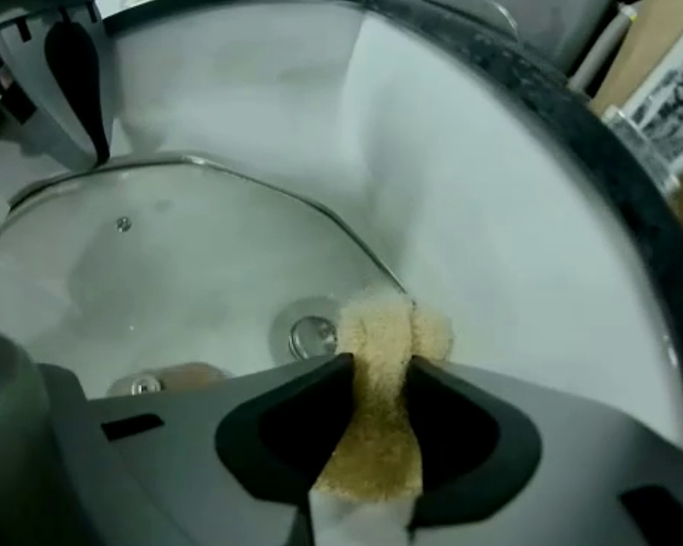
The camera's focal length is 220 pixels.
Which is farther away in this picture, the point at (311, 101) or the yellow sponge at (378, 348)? The point at (311, 101)
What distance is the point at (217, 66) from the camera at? 12.7 cm
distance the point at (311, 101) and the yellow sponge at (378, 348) 19.8 cm
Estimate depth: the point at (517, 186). 6.5 cm
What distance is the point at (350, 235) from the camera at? 17.7 cm
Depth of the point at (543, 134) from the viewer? 4.7 cm
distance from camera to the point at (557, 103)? 3.6 cm
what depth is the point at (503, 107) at 5.8 cm
